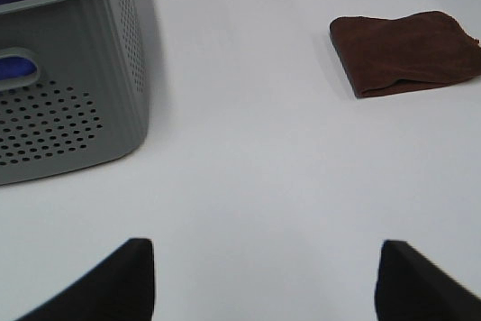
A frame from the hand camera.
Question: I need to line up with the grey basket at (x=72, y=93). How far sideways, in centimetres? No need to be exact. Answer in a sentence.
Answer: The arm's lateral step to align the jaws with the grey basket at (x=72, y=93) is 16 centimetres to the left.

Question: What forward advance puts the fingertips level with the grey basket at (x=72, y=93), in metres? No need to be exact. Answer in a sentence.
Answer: The grey basket at (x=72, y=93) lies ahead of the gripper tips, along the gripper axis, by 0.27 metres.

